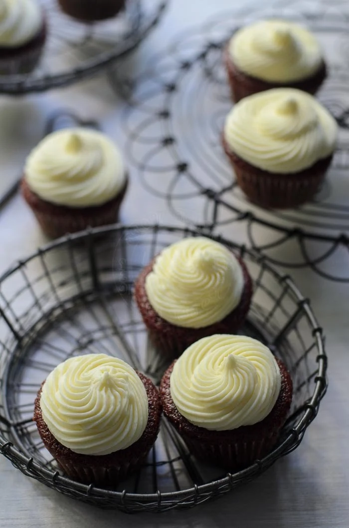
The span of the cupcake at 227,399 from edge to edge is 2.7 in.
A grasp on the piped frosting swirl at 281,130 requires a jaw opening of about 2.7 in.
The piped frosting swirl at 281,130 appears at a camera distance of 22.1 in.
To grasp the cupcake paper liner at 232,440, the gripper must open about 2.4 in.
